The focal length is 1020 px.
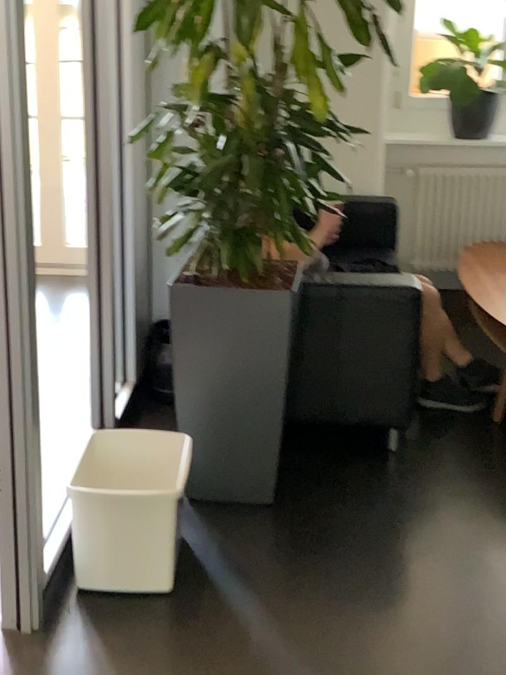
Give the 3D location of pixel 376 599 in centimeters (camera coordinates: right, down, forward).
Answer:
(34, 72, 287)

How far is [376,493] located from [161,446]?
0.84 m

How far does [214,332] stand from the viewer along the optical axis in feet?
10.4

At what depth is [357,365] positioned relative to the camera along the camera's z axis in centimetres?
363

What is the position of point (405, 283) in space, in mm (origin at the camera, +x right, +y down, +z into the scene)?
(536, -189, 3591)

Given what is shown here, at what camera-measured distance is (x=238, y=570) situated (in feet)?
9.79

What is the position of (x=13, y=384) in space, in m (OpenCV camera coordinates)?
(-0.58, 0.11, 2.46)

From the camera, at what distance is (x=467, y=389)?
428 cm

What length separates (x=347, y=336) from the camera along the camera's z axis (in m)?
3.59

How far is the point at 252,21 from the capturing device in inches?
111

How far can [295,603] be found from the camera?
9.30ft

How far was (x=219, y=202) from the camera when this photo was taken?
306cm

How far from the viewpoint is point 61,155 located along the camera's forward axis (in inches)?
129
